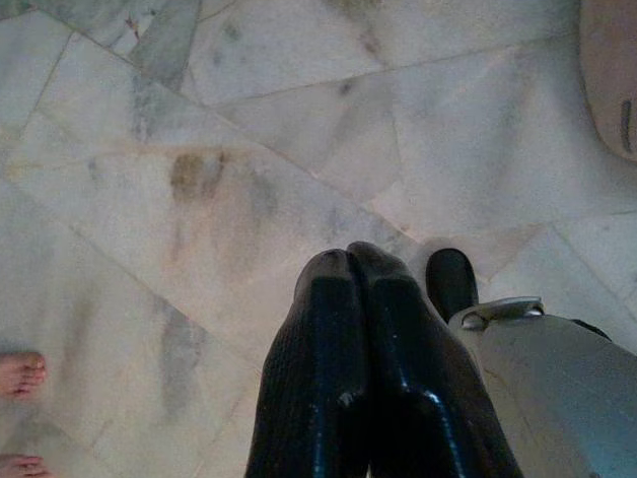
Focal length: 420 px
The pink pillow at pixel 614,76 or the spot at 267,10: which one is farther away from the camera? the spot at 267,10
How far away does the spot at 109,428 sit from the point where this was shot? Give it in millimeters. Maybe 773 mm.
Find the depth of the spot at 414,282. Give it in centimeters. Roughly 7.5 cm.
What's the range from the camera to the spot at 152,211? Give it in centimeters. It's roughly 75.1 cm from the lens.
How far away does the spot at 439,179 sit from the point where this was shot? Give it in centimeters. I'd estimate 63.7 cm.
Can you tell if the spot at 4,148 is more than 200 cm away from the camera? No
